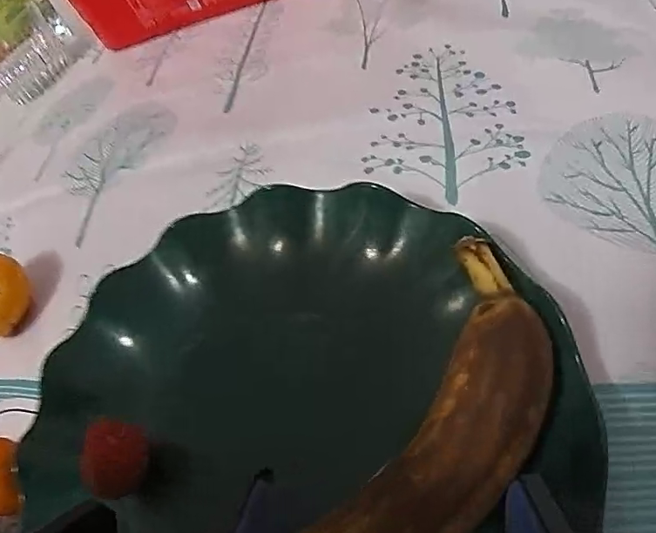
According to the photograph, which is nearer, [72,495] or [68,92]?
[72,495]

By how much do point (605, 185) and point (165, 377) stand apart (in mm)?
219

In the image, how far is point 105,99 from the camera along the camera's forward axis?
15.88 inches

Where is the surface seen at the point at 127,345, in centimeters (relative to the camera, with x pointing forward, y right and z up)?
(23.3, -9.3, -3.4)

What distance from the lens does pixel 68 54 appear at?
1.581 feet

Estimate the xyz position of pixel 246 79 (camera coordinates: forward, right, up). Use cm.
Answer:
(34.8, -5.7, 12.9)

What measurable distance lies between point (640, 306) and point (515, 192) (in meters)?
0.078

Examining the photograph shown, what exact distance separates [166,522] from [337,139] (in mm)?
208

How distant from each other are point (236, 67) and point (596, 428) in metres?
0.327

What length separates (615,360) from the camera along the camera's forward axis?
0.590 ft

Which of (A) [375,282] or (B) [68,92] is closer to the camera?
(A) [375,282]

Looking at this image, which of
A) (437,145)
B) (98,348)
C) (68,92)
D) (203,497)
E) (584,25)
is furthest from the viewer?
(68,92)

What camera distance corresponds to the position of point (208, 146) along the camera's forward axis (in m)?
0.318

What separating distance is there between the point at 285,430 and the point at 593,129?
8.18 inches

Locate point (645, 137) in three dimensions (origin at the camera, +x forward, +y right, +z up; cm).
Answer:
(23.2, 15.8, 7.2)

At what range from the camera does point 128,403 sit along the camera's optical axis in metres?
0.222

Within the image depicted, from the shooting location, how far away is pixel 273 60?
35.2 centimetres

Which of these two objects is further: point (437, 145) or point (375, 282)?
point (437, 145)

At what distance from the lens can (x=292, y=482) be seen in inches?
7.21

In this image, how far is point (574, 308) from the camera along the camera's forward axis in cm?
19.6

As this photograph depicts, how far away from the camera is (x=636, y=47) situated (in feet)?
0.887

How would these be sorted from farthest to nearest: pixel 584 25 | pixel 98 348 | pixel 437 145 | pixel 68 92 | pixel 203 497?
pixel 68 92 > pixel 584 25 > pixel 437 145 > pixel 98 348 > pixel 203 497

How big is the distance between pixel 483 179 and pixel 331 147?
8.6 centimetres
